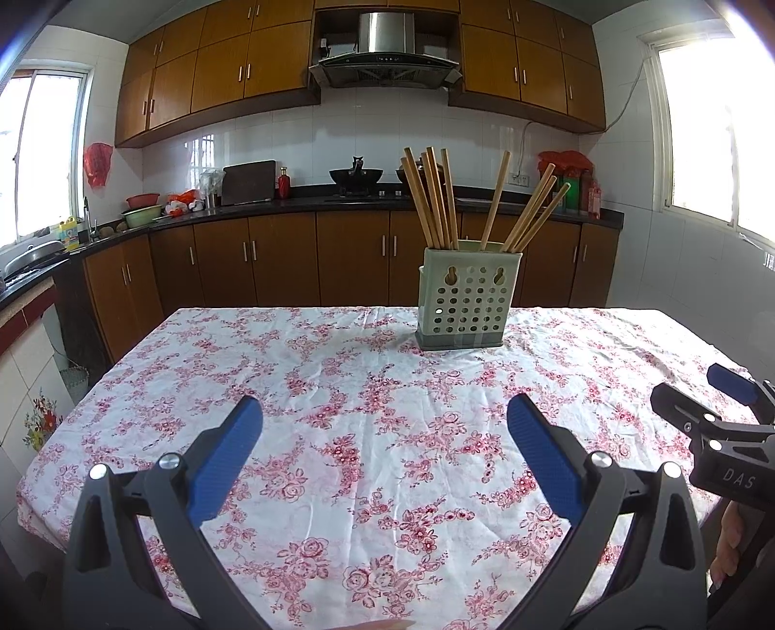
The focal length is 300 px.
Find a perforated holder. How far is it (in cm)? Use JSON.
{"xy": [466, 287], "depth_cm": 37.4}
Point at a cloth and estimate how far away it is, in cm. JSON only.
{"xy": [386, 493], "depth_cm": 20.6}
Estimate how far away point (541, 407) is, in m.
0.293
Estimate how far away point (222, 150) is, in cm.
172.0
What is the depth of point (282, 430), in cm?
26.4
